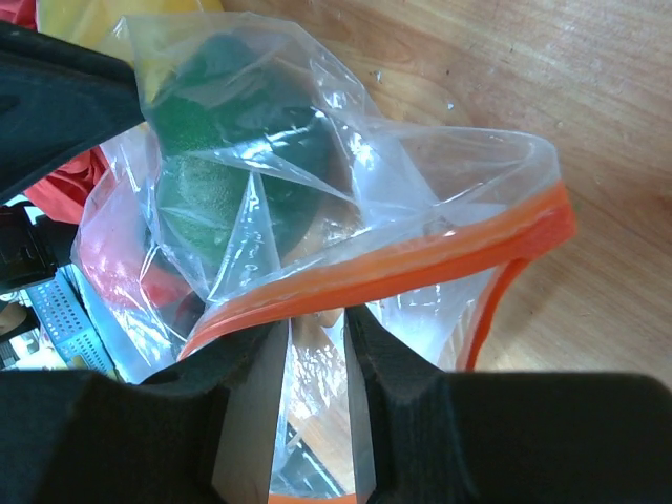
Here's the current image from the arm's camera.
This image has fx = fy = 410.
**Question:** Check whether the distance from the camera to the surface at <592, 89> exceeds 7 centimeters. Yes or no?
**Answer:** Yes.

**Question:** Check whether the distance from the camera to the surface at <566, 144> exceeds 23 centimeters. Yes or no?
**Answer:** No.

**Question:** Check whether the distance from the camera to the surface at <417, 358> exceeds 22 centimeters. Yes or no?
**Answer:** No.

